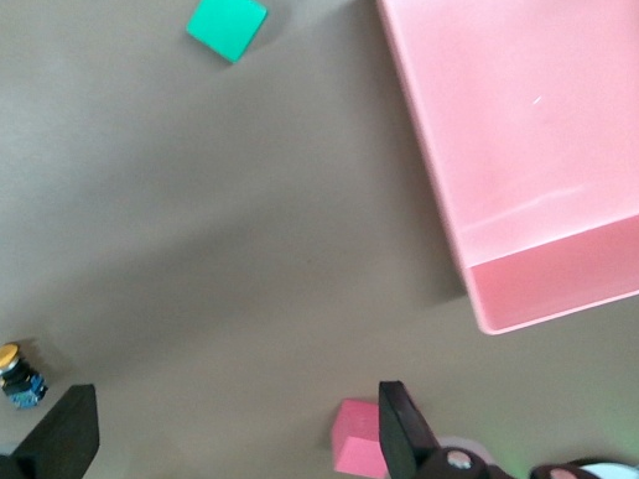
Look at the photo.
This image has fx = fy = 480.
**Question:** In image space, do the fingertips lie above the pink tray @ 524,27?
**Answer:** no

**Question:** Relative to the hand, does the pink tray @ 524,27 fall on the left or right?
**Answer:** right

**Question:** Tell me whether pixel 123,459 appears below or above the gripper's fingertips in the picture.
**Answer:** below

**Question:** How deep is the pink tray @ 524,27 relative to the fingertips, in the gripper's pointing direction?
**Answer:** about 0.271 m

